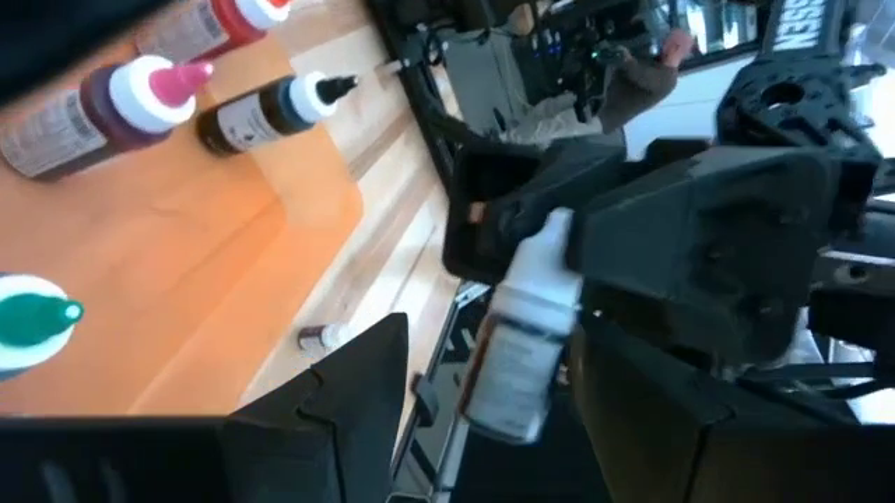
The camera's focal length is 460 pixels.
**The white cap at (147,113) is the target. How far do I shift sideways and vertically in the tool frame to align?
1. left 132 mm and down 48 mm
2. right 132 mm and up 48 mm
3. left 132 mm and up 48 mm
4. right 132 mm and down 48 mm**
3

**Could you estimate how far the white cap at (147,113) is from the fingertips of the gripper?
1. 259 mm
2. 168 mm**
2

